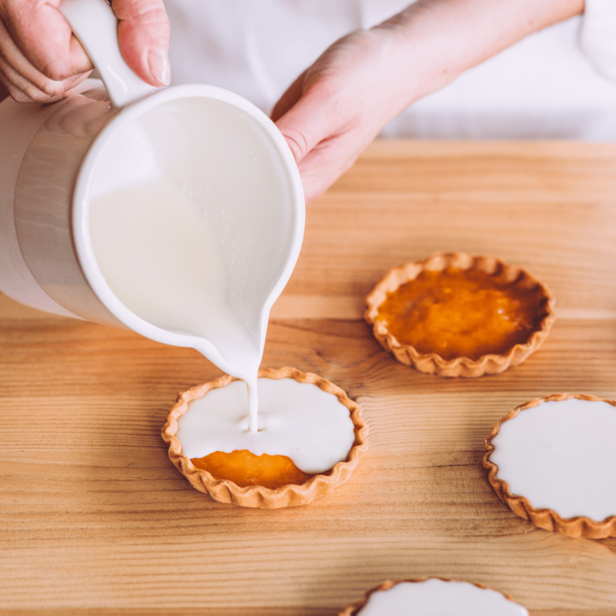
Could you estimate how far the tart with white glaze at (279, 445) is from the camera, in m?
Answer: Approximately 0.504 metres.
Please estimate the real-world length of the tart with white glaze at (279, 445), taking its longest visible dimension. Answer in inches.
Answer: close to 4.0 inches
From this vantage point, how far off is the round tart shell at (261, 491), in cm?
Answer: Roughly 47.5 centimetres from the viewpoint.
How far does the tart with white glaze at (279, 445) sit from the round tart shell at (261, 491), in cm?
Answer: Just about 3.5 centimetres.
